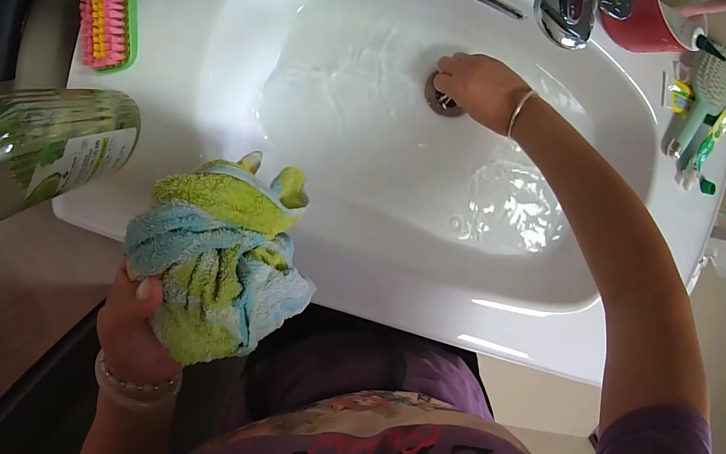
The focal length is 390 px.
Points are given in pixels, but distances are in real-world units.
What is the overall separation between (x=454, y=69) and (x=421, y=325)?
0.274m

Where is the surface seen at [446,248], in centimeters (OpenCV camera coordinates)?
(10.2, 2.5, 47.0)

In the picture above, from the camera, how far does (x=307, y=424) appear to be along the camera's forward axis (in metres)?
0.214

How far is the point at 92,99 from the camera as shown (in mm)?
268

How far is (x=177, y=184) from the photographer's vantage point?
0.174 metres

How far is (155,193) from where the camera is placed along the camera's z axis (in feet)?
0.563

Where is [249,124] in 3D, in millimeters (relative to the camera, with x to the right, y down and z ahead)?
(-119, -112, 399)

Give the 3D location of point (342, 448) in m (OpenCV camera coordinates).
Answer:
(-0.008, 0.120, 0.190)

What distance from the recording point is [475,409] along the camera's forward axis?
1.208 feet

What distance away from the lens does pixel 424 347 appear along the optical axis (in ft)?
1.307

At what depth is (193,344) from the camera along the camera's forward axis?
0.200 meters

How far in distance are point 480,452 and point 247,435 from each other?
13.6cm

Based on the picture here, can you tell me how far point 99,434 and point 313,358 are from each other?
0.222m

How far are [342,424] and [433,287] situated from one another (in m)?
0.252

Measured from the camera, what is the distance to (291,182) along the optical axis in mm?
318

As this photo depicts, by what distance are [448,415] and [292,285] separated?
5.32 inches

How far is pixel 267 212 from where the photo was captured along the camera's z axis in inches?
8.76

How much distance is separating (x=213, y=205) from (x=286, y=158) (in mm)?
273
